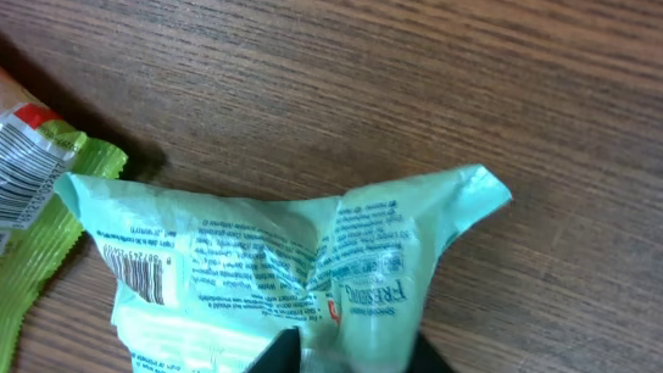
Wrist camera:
Is pulling the barcode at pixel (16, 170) to the left in the photo a way to move it away from the pale green packet at pixel (238, 269)?
yes
Should a gripper that must stay clear of the barcode avoid moving right from the pale green packet at pixel (238, 269), as seen by the camera?
no
